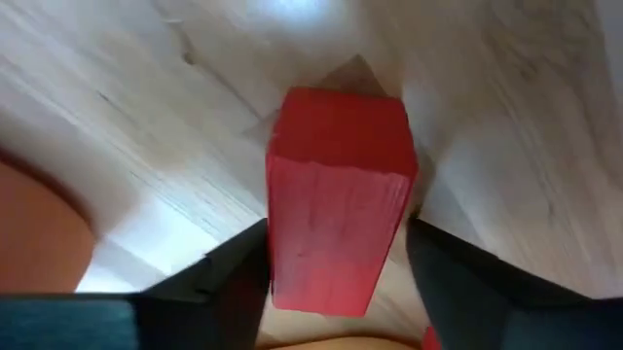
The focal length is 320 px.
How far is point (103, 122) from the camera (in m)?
0.093
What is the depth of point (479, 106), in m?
0.082
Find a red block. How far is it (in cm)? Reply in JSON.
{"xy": [339, 194], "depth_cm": 7.2}
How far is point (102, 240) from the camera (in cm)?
13.8
